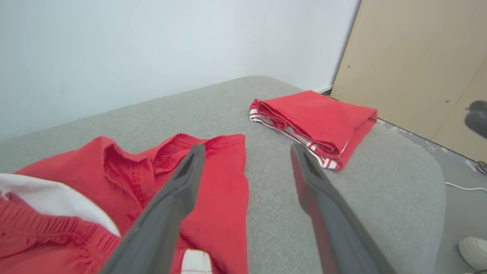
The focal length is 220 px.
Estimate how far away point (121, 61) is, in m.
0.47
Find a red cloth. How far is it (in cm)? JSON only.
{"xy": [328, 124], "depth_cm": 33.4}
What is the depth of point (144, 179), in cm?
19.0
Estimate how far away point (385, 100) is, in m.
1.16
